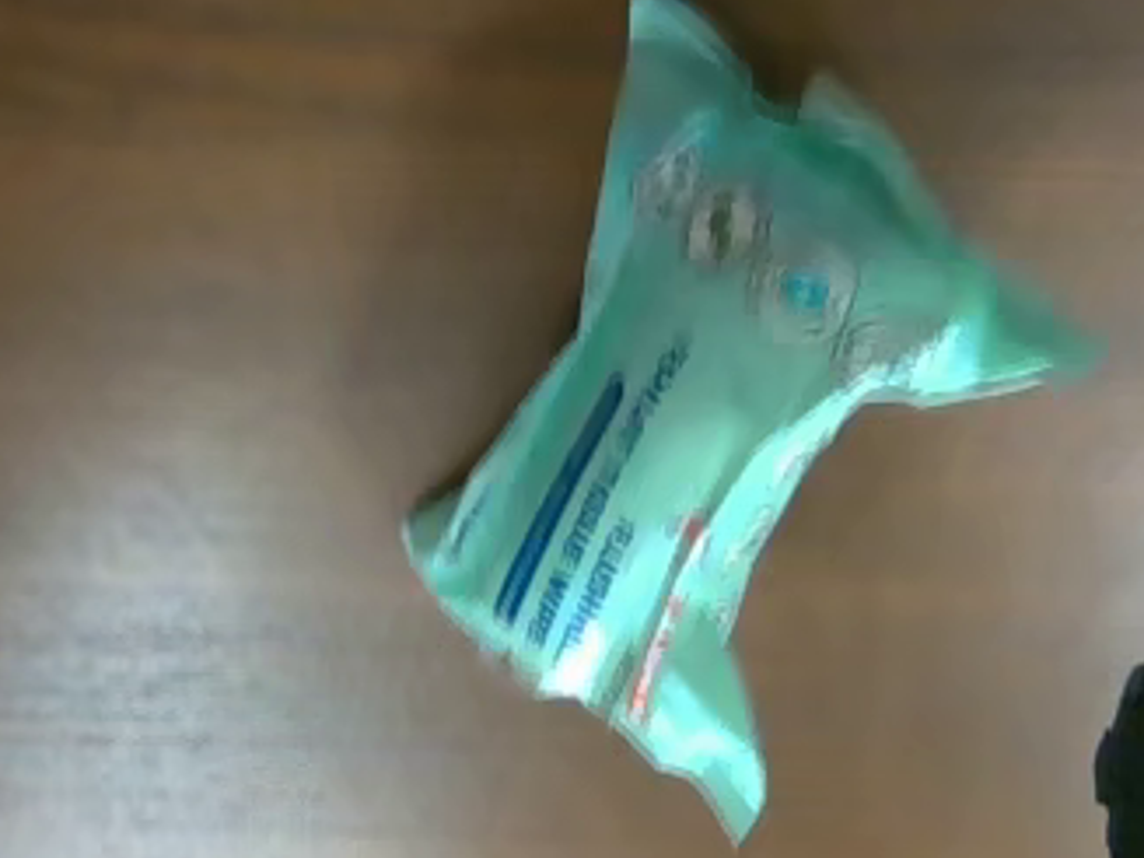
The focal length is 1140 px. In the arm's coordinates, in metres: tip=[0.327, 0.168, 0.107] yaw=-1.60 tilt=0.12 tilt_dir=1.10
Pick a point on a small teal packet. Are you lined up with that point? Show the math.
Small teal packet: pixel (795, 299)
Going straight down, the gripper lands at: (605, 348)
Offset right in the picture ~ 0.026 m
Offset up in the picture ~ 0.013 m
Picture right, in the arm's axes = (cos(yaw), sin(yaw)) = (cos(-1.60), sin(-1.60)) = (-0.029, -1.000)
Picture up, in the arm's axes = (-sin(yaw), cos(yaw)) = (1.000, -0.029)
Move = offset right * picture right + offset up * picture up = 0.026 * (-0.029, -1.000) + 0.013 * (1.000, -0.029) = (0.012, -0.026) m
Target = tip + move = (0.327, 0.168) + (0.012, -0.026) = (0.339, 0.142) m
Length of the move = sqrt(0.012**2 + (-0.026)**2) = 0.029 m
Lined up (within 0.02 m)? 0.029 >= 0.02, so no
